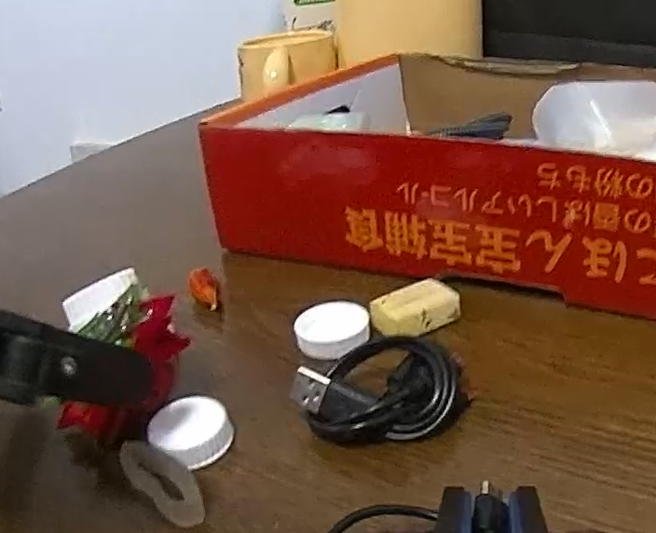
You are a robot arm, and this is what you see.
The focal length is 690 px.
For this image, determine the depth of pixel x=102, y=116. Give it in cm.
136.1 centimetres

Is pixel x=57, y=249 more than 82 centimetres from where the picture was taken? Return a boolean.
False

Depth to pixel x=487, y=94, please. Give it in cm.
49.3 centimetres

How much more distant than pixel x=101, y=373 is pixel x=370, y=310 in cm?
11.1 centimetres

